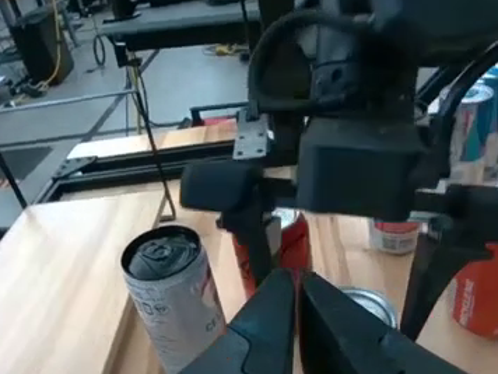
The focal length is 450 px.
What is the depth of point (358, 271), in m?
0.474
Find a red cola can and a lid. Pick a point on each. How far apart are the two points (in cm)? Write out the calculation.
Red cola can: at (294, 257), depth ~ 36.8 cm
Lid: at (160, 254), depth ~ 30.1 cm
Difference in the image plane ~ 9.6 cm
Depth difference = 36.8 - 30.1 = 6.7 cm
Distance = sqrt(difference in the image plane**2 + depth difference**2) = sqrt(9.6**2 + 6.7**2) = 11.7 cm
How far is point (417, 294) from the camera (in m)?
0.246
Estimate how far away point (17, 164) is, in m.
2.926
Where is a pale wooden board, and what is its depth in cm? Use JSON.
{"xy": [30, 329], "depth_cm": 41.6}
